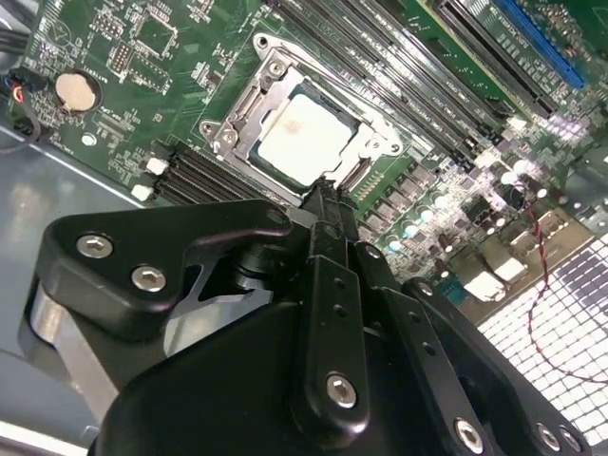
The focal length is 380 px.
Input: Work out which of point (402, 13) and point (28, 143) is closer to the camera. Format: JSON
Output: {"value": "point (402, 13)"}
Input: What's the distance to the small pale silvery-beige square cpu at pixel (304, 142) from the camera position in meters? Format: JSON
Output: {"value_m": 0.211}
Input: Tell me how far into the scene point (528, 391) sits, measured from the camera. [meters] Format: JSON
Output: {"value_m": 0.088}
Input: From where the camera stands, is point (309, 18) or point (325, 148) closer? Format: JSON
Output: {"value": "point (309, 18)"}
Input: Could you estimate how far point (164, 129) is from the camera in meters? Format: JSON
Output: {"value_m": 0.214}
